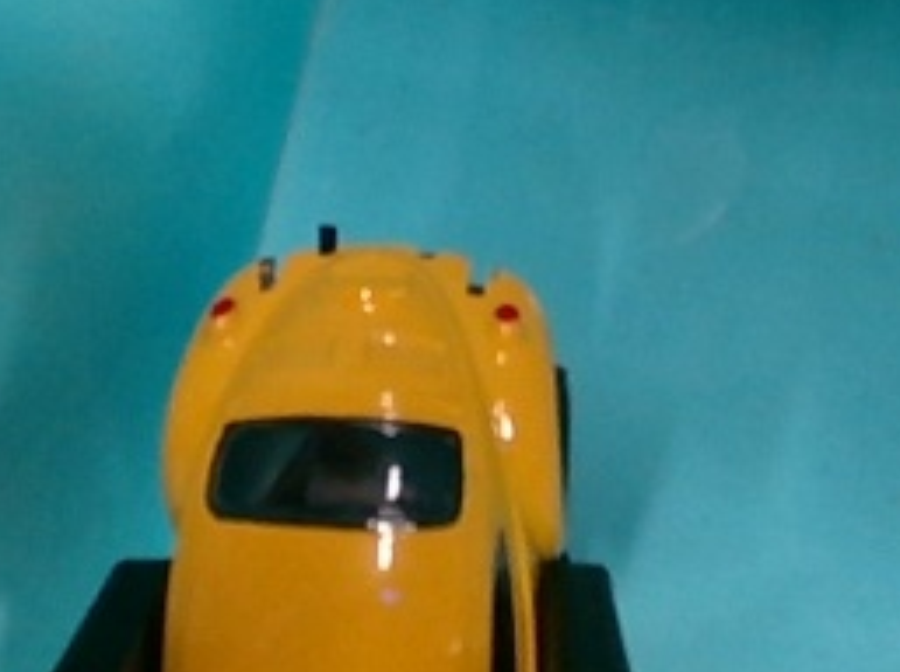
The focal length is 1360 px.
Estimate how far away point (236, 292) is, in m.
0.152
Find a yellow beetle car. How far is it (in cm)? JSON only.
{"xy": [365, 407], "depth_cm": 13.5}
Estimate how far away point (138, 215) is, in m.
0.185
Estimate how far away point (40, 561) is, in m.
0.188
